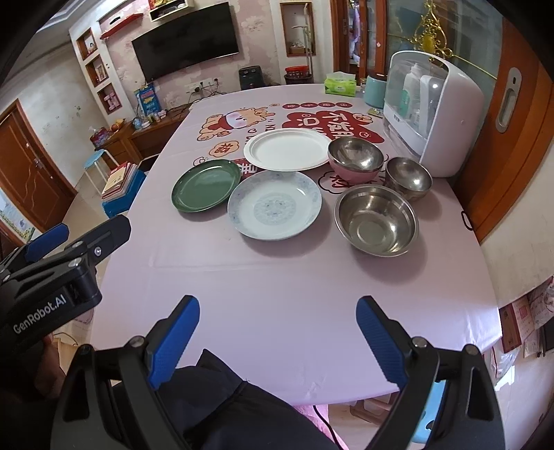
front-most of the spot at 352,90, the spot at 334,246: The spot at 334,246
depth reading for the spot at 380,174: 0.44m
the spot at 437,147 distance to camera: 0.33m
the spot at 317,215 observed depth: 0.36m
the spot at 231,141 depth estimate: 0.58m
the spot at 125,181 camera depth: 0.96m
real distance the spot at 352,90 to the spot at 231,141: 0.56m
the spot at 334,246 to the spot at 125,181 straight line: 1.20m
